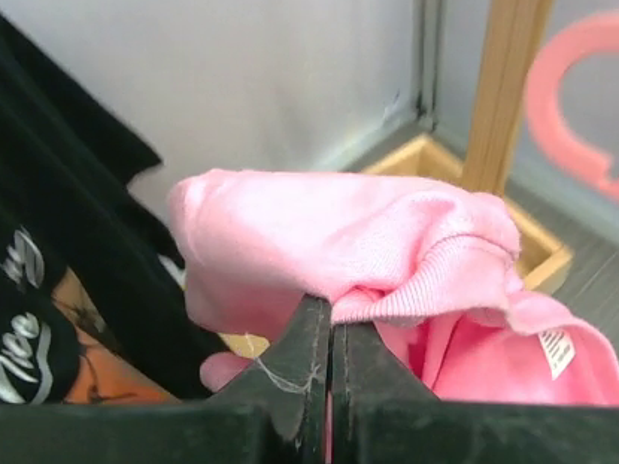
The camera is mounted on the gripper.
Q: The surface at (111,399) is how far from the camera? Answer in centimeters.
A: 30.2 centimeters
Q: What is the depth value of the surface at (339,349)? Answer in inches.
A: 4.1 inches
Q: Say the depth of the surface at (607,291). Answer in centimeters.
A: 61.1 centimeters
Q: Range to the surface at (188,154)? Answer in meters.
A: 0.622 meters
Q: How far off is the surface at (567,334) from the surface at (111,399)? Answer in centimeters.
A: 24.2 centimeters
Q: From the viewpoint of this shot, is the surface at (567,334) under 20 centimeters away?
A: Yes
